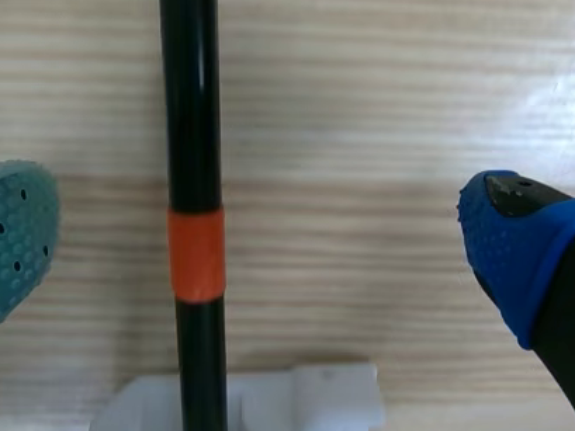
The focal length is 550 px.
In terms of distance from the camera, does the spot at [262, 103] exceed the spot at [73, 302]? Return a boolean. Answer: False
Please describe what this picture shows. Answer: A black rod with an orange band extends between two spread gripper fingertips, one teal and one blue, above a striped, wood-like surface with a white object at the lower edge.
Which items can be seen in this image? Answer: Rod, white object, two gripper fingertips, striped surface
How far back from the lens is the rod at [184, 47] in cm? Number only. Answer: 10.9
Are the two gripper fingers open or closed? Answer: Open
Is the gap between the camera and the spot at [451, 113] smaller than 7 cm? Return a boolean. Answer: False
